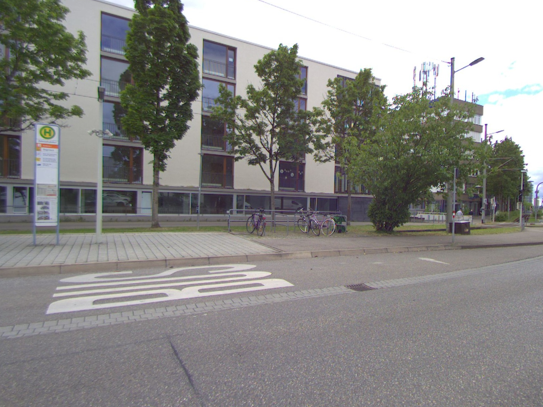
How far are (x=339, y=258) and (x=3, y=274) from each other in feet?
24.1

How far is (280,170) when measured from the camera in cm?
3175

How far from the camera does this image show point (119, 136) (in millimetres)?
23411

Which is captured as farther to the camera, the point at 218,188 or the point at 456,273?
the point at 218,188

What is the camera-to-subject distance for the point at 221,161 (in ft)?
96.0

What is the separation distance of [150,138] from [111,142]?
7.51m

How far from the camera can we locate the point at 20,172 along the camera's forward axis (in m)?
21.0

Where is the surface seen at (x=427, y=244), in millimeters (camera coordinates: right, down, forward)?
(5711, 1426, 12044)

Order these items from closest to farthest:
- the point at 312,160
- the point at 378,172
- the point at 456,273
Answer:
the point at 456,273, the point at 378,172, the point at 312,160

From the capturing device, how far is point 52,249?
28.4 ft

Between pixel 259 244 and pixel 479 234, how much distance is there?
12.3m

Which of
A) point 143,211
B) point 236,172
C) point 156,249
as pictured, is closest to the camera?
point 156,249

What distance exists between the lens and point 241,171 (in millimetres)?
27002

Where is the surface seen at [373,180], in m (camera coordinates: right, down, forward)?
(4.15, -0.88, 13.48)

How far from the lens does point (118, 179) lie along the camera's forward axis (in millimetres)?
23374

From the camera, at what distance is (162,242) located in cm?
1031

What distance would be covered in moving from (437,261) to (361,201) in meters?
21.9

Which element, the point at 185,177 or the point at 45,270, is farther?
the point at 185,177

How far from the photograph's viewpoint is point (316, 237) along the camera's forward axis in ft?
40.6

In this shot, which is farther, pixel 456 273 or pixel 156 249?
pixel 156 249

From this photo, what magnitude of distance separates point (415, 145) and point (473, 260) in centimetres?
528

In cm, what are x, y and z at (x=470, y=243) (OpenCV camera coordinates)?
(806, 155, 1318)

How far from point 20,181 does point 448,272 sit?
2205cm
